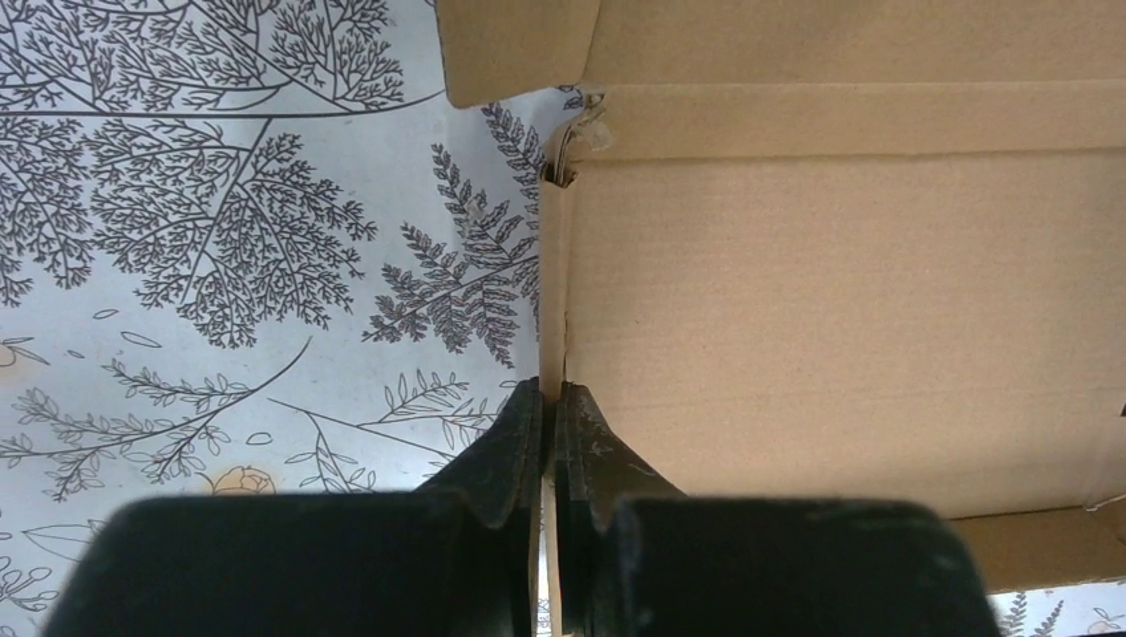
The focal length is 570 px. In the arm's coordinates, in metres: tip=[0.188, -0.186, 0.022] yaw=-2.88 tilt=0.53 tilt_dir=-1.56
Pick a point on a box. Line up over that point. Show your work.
Box: at (834, 258)
Where the gripper would land: (551, 374)
Error right in the image ≈ 0.079 m
Error up in the image ≈ 0.032 m
Image right, in the arm's axes = (cos(yaw), sin(yaw)) = (cos(-2.88), sin(-2.88)) = (-0.966, -0.259)
Image up, in the arm's axes = (-sin(yaw), cos(yaw)) = (0.259, -0.966)
Move = error right × image right + error up × image up = 0.079 × (-0.966, -0.259) + 0.032 × (0.259, -0.966) = (-0.068, -0.051) m
Target = tip + move = (0.188, -0.186) + (-0.068, -0.051) = (0.120, -0.237) m
Length of the move = √((-0.068)² + (-0.051)²) = 0.085 m
Lined up to begin with (within 0.02 m)? 0.085 ≥ 0.02, so no
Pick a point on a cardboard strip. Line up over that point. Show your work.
Cardboard strip: at (693, 120)
Where the gripper would land: (551, 374)
Error right in the image ≈ 0.035 m
Error up in the image ≈ 0.067 m
Image right, in the arm's axes = (cos(yaw), sin(yaw)) = (cos(-2.88), sin(-2.88)) = (-0.966, -0.259)
Image up, in the arm's axes = (-sin(yaw), cos(yaw)) = (0.259, -0.966)
Move = error right × image right + error up × image up = 0.035 × (-0.966, -0.259) + 0.067 × (0.259, -0.966) = (-0.016, -0.074) m
Target = tip + move = (0.188, -0.186) + (-0.016, -0.074) = (0.172, -0.260) m
Length of the move = √((-0.016)² + (-0.074)²) = 0.076 m
Lined up to begin with (within 0.02 m)? 0.076 ≥ 0.02, so no
